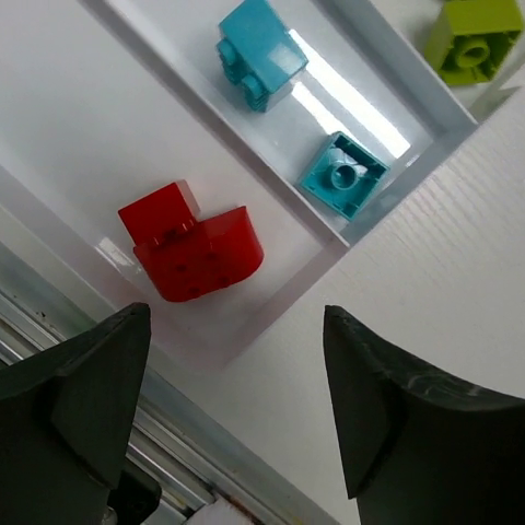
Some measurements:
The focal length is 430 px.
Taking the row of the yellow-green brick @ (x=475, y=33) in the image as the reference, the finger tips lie below it.
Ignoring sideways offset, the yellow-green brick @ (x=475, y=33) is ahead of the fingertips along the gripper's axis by 11 centimeters.
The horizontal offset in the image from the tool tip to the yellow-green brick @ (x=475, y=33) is 10 centimeters right.
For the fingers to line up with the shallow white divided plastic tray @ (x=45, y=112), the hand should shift 10 centimeters left.
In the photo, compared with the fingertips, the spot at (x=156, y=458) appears lower.
